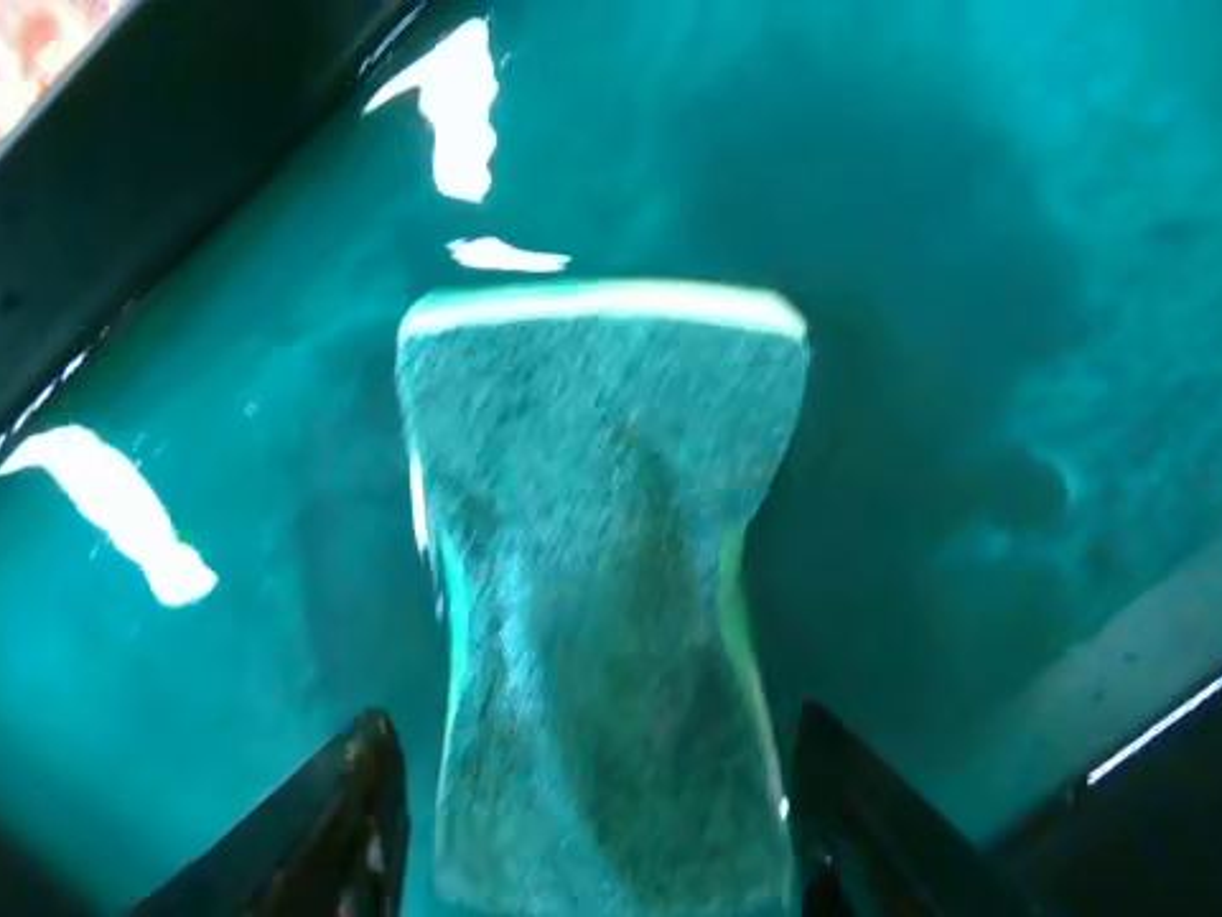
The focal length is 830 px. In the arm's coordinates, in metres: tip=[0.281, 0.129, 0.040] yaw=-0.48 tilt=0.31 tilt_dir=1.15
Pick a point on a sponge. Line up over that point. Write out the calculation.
Sponge: pixel (599, 510)
Where the gripper would land: (597, 673)
Gap right in the image ≈ 0.000 m
Gap up in the image ≈ 0.024 m
Image right, in the arm's axes = (cos(yaw), sin(yaw)) = (cos(-0.48), sin(-0.48)) = (0.887, -0.462)
Image up, in the arm's axes = (-sin(yaw), cos(yaw)) = (0.462, 0.887)
Move = gap right · image right + gap up · image up = 0.000 · (0.887, -0.462) + 0.024 · (0.462, 0.887) = (0.011, 0.021) m
New position = tip + move = (0.281, 0.129) + (0.011, 0.021) = (0.292, 0.150) m
Distance to move = √(0.011² + 0.021²) = 0.024 m
Already lined up (within 0.02 m)? 0.024 ≥ 0.02, so no
